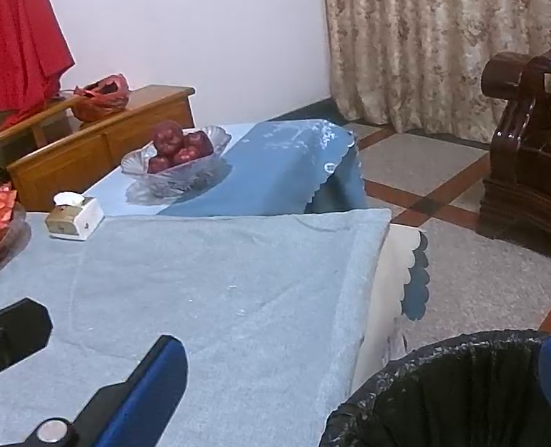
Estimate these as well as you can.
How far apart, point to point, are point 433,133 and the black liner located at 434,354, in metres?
2.201 metres.
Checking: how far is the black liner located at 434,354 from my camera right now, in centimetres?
40.4 centimetres.
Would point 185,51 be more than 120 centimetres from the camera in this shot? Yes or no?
Yes.
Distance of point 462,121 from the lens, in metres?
2.202 metres.
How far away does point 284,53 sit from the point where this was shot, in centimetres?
250.5 centimetres.
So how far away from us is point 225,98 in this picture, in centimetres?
235.5 centimetres.
